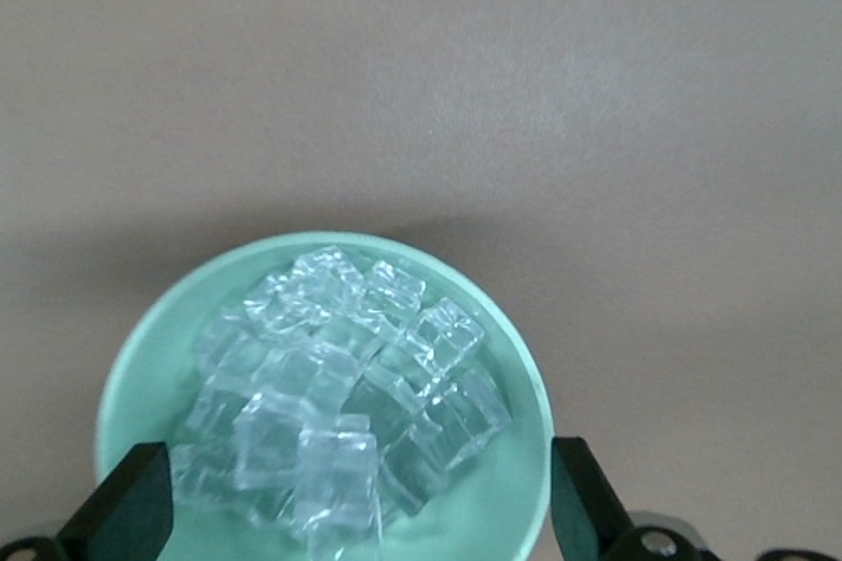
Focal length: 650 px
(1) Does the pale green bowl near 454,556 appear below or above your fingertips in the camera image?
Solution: below
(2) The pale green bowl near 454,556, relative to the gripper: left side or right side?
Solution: right
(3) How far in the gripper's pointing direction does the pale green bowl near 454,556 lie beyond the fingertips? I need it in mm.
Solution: 39
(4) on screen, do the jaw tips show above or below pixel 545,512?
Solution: above
